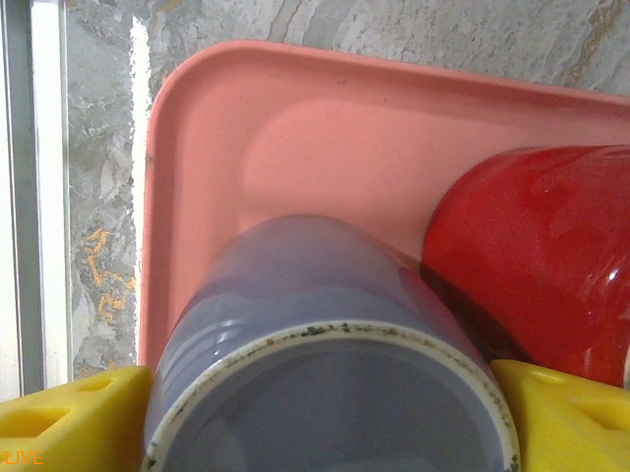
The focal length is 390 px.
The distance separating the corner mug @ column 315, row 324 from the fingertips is 3.8 cm.
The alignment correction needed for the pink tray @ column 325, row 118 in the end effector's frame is 0.3 cm to the right and 5.1 cm up.
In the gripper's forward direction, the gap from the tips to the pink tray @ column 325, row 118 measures 7.6 cm.
